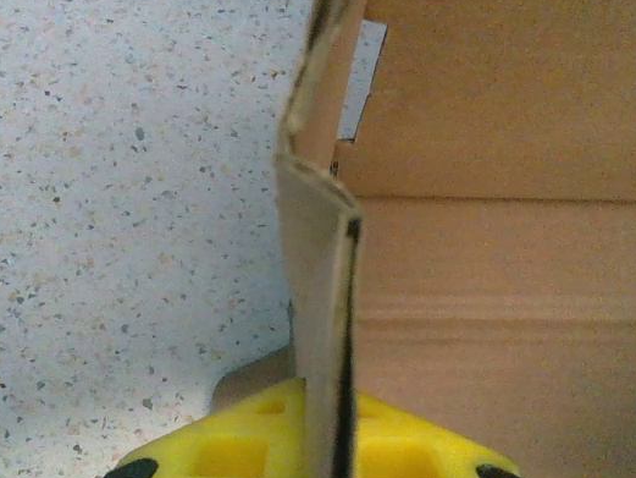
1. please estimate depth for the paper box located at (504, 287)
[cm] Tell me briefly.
The distance from the camera to the paper box located at (504, 287) is 18.7 cm.
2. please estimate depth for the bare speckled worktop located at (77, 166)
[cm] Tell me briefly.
The distance from the camera to the bare speckled worktop located at (77, 166) is 18.6 cm.
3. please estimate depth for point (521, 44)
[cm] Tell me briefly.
The distance from the camera to point (521, 44) is 10.5 cm.
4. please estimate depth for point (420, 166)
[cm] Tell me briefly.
The distance from the camera to point (420, 166) is 16.1 cm.
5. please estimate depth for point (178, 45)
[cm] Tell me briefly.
The distance from the camera to point (178, 45) is 20.2 cm.
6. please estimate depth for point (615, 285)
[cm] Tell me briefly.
The distance from the camera to point (615, 285) is 18.8 cm.
